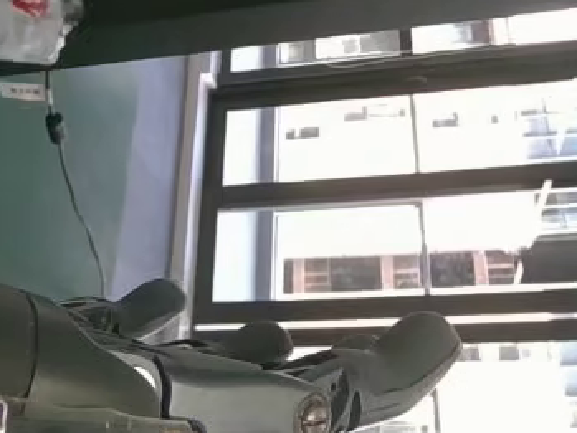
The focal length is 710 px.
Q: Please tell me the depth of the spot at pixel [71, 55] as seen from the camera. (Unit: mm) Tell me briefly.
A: It's 369 millimetres away.
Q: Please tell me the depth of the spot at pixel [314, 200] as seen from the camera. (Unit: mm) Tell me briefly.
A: It's 2681 millimetres away.
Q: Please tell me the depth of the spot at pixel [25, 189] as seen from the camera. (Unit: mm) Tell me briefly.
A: It's 496 millimetres away.
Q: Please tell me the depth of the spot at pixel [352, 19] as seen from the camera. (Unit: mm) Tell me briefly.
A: It's 345 millimetres away.
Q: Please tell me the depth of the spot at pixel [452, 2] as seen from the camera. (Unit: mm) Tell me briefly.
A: It's 334 millimetres away.
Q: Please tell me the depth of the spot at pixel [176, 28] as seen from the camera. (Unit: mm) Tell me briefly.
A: It's 351 millimetres away.
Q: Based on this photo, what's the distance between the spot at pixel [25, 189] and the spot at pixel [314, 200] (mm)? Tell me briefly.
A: About 2203 millimetres.
